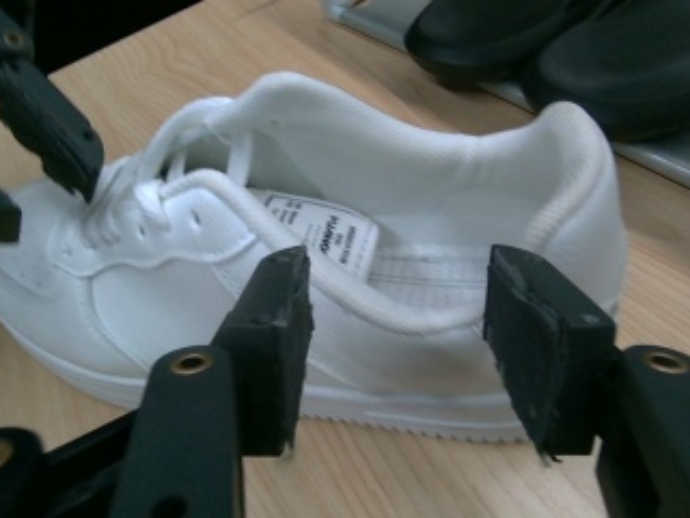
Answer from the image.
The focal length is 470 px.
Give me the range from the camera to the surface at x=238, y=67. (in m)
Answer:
0.374 m from the camera.
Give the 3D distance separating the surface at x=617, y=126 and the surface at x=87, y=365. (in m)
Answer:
That's roughly 0.250 m.
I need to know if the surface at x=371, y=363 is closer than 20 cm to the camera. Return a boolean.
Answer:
true
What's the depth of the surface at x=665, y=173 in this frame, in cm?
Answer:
Maybe 21.6 cm.
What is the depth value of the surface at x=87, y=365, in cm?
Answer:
About 18.6 cm.
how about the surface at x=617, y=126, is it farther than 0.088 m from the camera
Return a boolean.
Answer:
true
